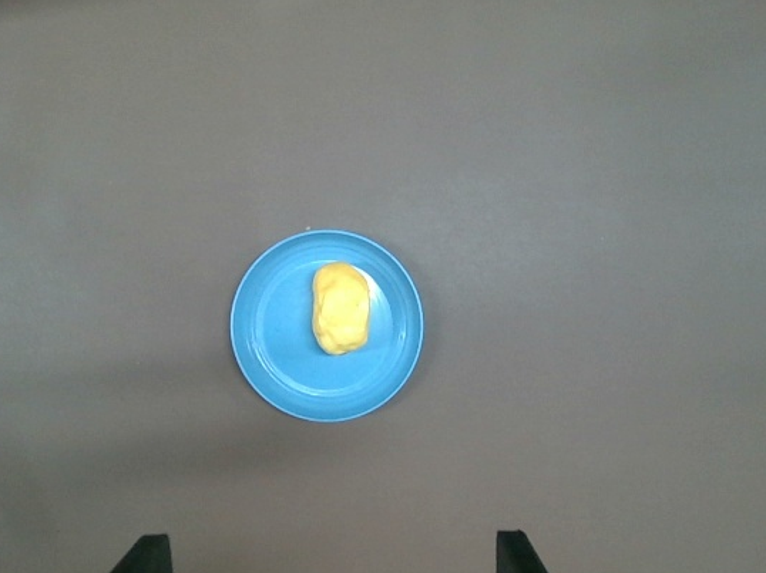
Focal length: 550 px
(1) How far must the fingertips go to be at the plate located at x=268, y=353 in cm? Leave out the unit.
Solution: 42.8
(2) How far is the potato from where the fingertips are in cm? Leave out the unit.
Solution: 39.1
